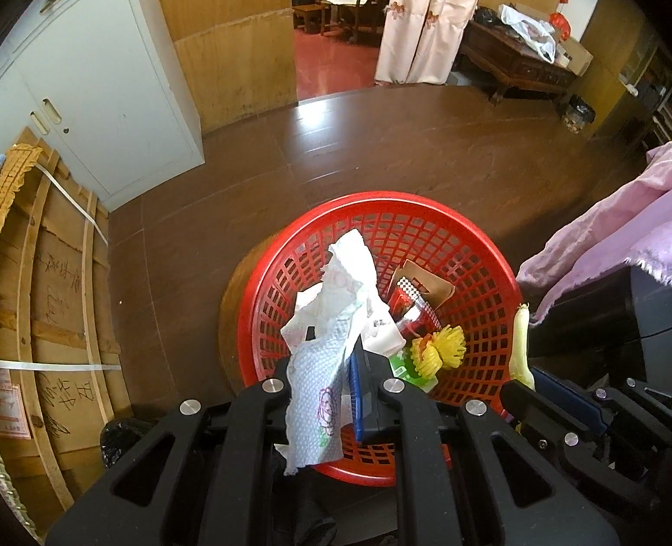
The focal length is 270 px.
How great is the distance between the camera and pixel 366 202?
0.589 ft

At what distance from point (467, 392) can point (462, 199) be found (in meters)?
0.894

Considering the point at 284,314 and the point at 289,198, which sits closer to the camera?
the point at 284,314

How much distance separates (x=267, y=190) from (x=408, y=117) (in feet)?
2.570

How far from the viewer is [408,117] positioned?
1.101m

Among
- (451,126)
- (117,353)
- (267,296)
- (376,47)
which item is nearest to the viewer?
(267,296)

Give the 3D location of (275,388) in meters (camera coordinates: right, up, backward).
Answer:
(-0.019, -0.036, -0.076)

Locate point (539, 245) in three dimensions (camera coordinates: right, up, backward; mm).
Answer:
(834, 109, -859)

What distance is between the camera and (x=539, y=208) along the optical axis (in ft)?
3.031

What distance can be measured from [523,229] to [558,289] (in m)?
0.989

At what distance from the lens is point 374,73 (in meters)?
1.437

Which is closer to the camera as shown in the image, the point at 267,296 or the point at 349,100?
the point at 267,296

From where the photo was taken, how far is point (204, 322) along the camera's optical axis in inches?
26.96

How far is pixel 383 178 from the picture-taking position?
92.4 cm

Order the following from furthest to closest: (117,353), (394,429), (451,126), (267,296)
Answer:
(451,126) > (117,353) > (267,296) > (394,429)

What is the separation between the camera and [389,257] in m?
0.247

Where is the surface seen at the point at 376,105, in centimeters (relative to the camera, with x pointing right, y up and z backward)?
(20.5, 83.7, -114.3)

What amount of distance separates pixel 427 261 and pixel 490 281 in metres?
0.061

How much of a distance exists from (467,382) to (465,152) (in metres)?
1.126

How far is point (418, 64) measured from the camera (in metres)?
1.225

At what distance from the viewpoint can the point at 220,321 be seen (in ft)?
1.093

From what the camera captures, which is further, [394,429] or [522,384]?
[522,384]

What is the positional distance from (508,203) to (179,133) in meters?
1.289
